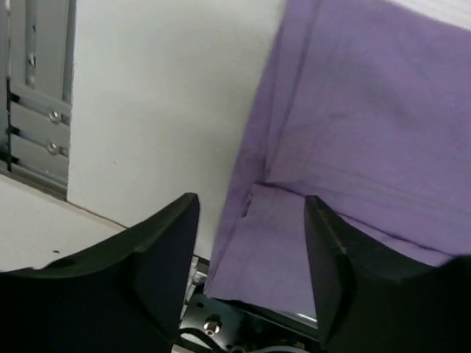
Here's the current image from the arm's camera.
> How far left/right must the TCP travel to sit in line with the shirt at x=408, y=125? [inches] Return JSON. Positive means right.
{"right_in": 3.5}
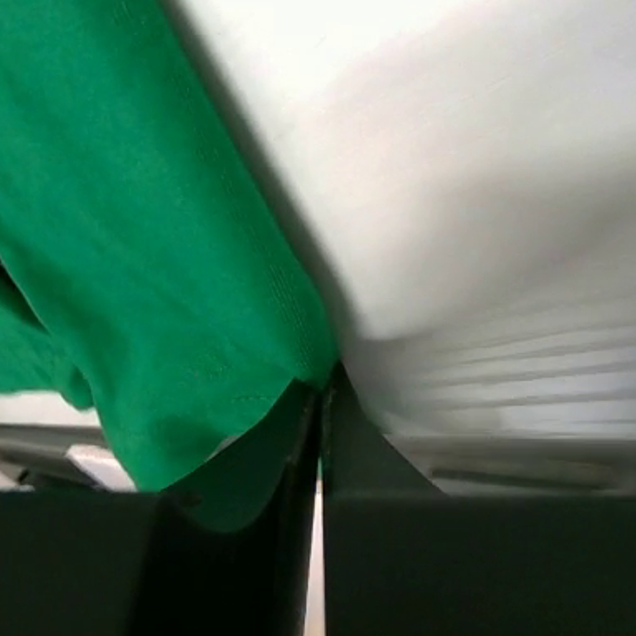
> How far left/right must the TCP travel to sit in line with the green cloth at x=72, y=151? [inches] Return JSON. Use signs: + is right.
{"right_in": -1.8}
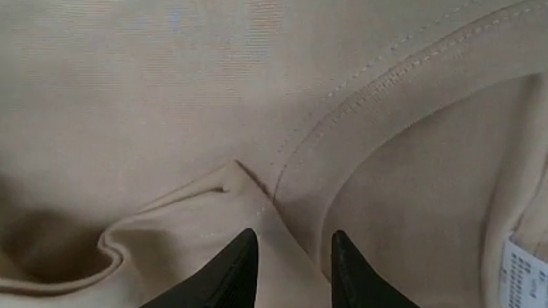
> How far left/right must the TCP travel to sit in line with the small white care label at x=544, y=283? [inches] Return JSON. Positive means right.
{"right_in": 3.0}
